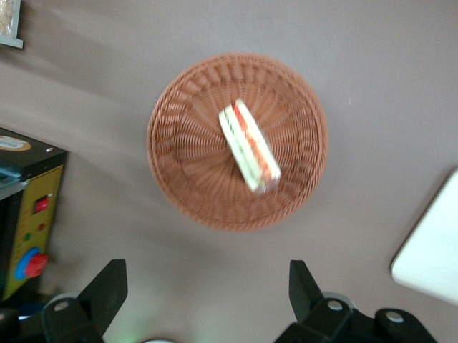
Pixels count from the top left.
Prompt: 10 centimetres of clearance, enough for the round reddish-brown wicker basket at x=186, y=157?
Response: No.

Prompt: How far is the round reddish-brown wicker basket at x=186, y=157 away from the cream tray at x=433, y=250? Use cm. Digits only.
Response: 53.0

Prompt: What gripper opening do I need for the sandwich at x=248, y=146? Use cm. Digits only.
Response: 5.1

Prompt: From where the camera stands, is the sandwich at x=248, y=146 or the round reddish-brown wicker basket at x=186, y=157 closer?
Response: sandwich

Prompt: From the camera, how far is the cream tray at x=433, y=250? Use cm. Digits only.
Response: 56.2

